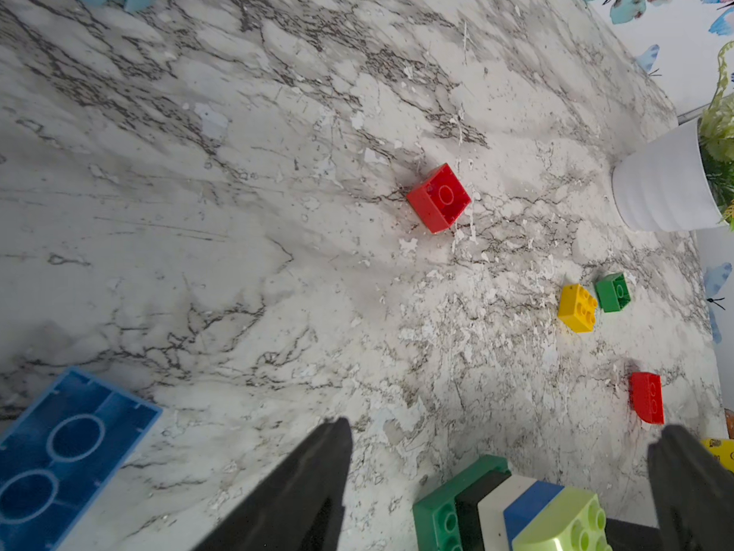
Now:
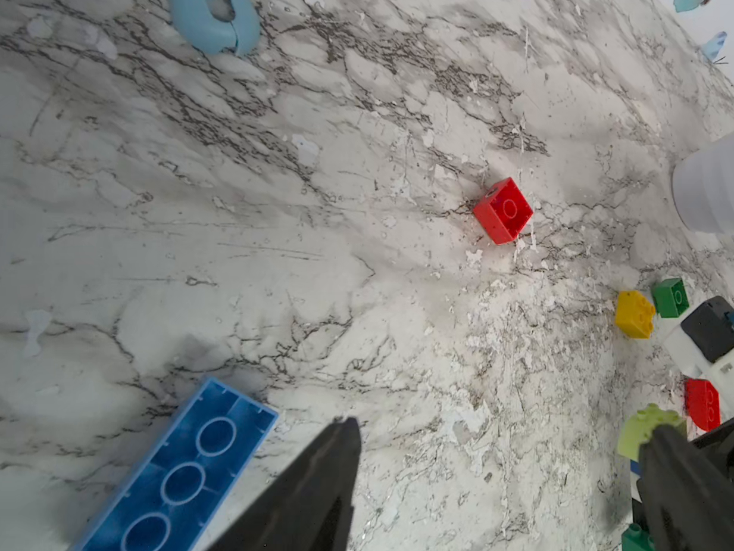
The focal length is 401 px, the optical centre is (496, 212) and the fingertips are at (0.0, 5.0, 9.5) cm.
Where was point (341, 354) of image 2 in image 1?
[251, 347]
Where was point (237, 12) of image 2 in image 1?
out of view
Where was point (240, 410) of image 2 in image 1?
[112, 406]
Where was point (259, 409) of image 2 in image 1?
[138, 404]
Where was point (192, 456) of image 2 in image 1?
[40, 462]
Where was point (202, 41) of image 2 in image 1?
out of view
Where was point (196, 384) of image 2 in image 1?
[54, 379]
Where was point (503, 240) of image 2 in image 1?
[439, 228]
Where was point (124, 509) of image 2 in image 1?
out of view
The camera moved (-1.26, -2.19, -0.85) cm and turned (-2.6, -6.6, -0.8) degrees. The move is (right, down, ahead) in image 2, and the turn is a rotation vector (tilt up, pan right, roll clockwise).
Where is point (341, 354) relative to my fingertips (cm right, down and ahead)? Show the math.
In image 1: (251, 347)
Lens distortion: small
With the camera's turn undone = (251, 347) rotated by (2.6, 6.6, 0.8) degrees = (312, 317)
Parallax in y = 317 − 354 = -37 px
Pixels from centre = 317 − 212 = 105 px
Depth = (focal length × move down − pixels from centre × move ahead) ÷ parallax = (401 × (-2.19) − 105 × (-0.85)) ÷ (-37) = (-878.19 − (-89.25)) ÷ (-37) = -788.94 ÷ (-37) = 21.3 cm
Right of the camera ≈ -8.2 cm
Down from the camera ≈ 7.1 cm
From the fingertips = (right, down, depth) − fingertips = (-8.2, 7.1, 21.3) − (0.0, 5.0, 9.5) = (-8.2, 2.1, 11.8) cm
Between the fingers? no
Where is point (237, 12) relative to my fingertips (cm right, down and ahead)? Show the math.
In image 1: out of view, so can't triangulate
Depth ≈ 19.9 cm
Right of the camera ≈ -12.9 cm
Down from the camera ≈ -9.3 cm
From the fingertips = (right, down, depth) − fingertips = (-12.9, -9.3, 19.9) − (0.0, 5.0, 9.5) = (-12.9, -14.3, 10.4) cm
Between the fingers? no
